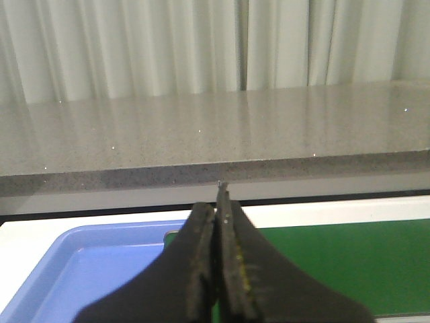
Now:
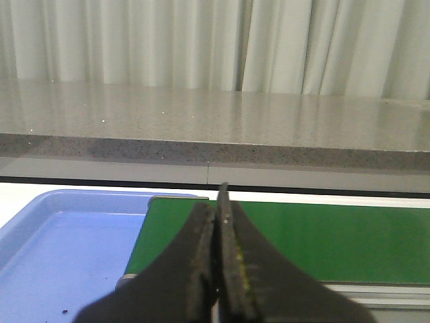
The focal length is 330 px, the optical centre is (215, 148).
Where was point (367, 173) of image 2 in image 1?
[380, 176]
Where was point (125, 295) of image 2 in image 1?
on the gripper
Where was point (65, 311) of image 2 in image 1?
out of view
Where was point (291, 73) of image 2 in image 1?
[295, 68]
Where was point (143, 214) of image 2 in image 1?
[160, 245]
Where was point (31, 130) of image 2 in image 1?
[45, 168]
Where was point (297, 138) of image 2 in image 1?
[306, 146]
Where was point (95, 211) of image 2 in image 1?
[115, 245]
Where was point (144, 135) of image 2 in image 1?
[153, 161]
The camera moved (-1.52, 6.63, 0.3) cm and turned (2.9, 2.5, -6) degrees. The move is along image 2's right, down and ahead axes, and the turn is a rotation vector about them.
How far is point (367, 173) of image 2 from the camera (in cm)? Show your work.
In image 1: (380, 176)
Lens distortion: small
With the camera's turn undone = (380, 176) rotated by (-2.9, -2.5, 6) degrees = (359, 208)
Disparity in y = 208 - 173 = 35 px
Pixels from centre = 208 - 148 = 60 px
Depth = (focal length * move down - pixels from centre * move ahead) / disparity = (330 * 6.63 - 60 * 0.3) / 35 = (2187.9 - 18) / 35 = 2169.9 / 35 = 62.0 cm
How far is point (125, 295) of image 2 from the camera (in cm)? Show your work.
In image 1: it moves with the camera, so can't triangulate
Depth ≈ 5.9 cm
